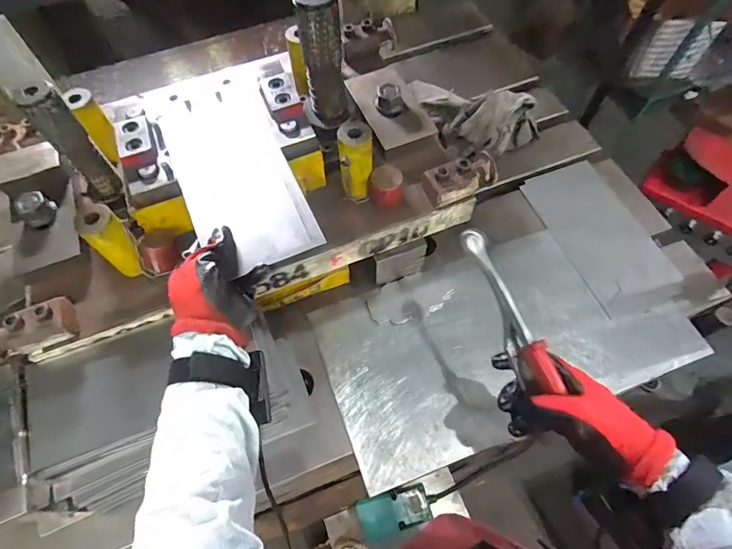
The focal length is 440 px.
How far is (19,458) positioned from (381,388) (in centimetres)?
41.1

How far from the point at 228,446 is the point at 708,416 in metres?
2.013

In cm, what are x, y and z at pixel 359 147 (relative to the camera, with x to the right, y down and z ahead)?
(-0.8, -14.9, 51.6)

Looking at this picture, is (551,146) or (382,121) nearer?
(382,121)

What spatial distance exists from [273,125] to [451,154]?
35.6cm

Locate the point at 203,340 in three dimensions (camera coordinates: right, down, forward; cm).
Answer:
(-13.6, 5.5, 35.9)

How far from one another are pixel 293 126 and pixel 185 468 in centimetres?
38.3

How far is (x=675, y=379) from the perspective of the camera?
168.8cm

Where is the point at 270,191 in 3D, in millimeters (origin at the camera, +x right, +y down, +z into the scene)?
(-107, -92, 481)

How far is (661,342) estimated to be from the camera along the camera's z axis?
618 millimetres

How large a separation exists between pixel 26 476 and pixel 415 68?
0.896 metres

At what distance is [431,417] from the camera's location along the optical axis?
567 mm

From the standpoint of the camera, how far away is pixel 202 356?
0.354m

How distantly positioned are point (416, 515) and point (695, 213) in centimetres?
102.1

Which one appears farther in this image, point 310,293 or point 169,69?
point 169,69

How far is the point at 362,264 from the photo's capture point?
0.658m

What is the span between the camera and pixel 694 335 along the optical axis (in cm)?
61.6

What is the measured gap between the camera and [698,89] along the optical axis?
2285 mm

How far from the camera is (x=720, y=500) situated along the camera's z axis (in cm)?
34.7

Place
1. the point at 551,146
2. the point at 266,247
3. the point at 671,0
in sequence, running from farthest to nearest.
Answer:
1. the point at 671,0
2. the point at 551,146
3. the point at 266,247

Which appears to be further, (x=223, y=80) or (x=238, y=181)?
(x=223, y=80)

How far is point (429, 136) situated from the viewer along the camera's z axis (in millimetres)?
608

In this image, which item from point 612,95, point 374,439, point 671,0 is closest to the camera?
point 374,439
